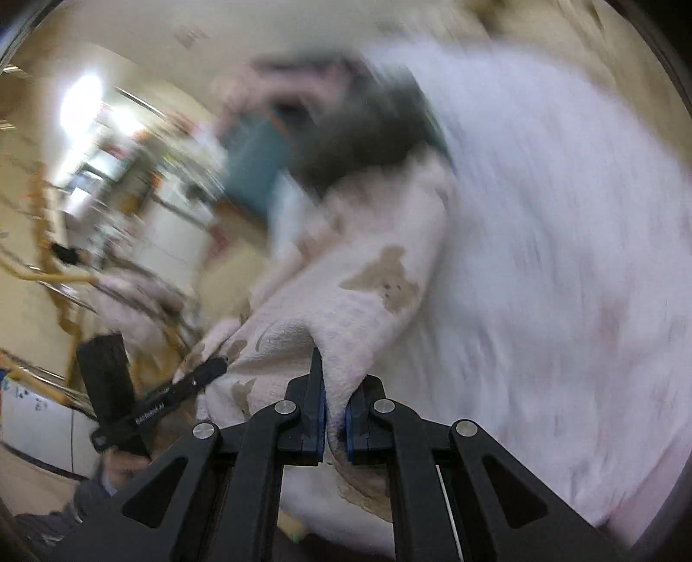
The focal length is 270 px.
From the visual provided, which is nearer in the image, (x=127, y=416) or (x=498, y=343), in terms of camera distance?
(x=127, y=416)

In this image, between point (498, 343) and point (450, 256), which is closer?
point (498, 343)

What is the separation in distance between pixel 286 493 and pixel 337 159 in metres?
0.555

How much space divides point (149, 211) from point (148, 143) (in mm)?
956

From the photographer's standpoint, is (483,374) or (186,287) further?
(186,287)

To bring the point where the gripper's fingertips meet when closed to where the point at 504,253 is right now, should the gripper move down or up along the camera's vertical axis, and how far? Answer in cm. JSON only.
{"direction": "up", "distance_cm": 8.2}

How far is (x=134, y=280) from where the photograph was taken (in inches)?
47.72

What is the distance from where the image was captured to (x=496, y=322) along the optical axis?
0.904ft

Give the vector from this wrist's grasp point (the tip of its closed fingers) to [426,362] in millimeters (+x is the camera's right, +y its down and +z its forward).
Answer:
(114, 59, 183)

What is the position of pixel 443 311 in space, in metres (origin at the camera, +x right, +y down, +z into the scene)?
(0.140, 0.031, 0.324)

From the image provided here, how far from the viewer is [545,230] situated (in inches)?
10.31

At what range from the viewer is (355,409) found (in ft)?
0.278

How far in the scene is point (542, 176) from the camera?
0.921 feet

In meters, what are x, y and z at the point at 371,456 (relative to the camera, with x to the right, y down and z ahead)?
(0.011, 0.052, 0.069)

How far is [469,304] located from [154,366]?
6.029ft

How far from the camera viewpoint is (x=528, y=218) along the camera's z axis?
0.285 meters

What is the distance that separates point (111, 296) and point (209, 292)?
1138 mm

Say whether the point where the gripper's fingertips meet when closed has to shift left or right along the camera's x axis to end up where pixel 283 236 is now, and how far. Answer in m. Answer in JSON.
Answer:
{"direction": "left", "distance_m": 0.128}

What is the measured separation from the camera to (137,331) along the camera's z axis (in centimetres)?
118.5

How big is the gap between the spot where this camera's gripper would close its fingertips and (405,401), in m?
0.227

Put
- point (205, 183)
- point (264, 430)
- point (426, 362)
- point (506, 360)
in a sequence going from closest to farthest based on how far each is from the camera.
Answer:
point (264, 430)
point (506, 360)
point (426, 362)
point (205, 183)

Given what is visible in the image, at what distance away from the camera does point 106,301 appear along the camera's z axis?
1.033m

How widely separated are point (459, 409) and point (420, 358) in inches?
3.35

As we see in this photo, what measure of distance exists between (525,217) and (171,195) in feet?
9.986

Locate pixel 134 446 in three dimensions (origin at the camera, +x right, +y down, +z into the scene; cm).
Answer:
(-17.9, 14.1, 15.3)

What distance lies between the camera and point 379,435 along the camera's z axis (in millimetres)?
74

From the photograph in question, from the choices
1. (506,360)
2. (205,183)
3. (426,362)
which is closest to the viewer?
(506,360)
